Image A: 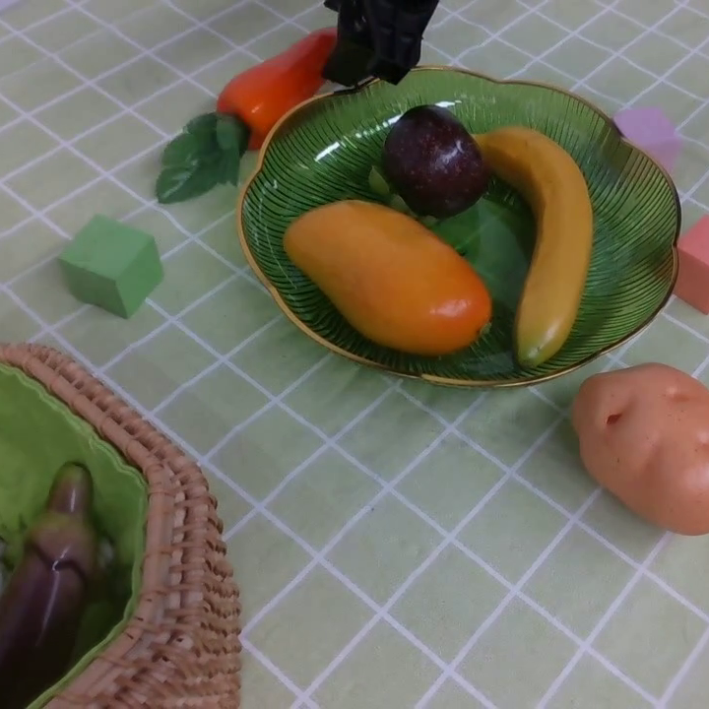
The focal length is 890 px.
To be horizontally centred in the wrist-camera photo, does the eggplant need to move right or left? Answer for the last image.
Right.

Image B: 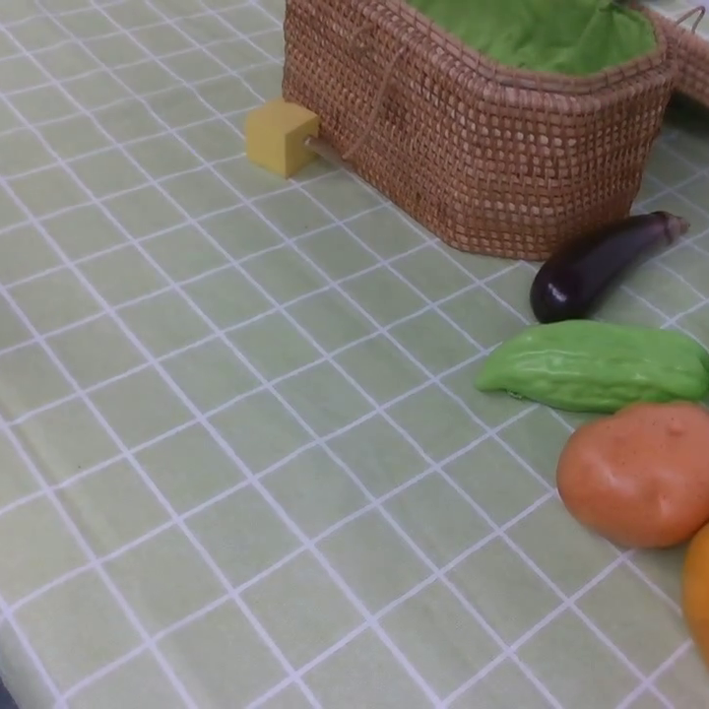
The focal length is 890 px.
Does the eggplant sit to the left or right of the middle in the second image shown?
Right.

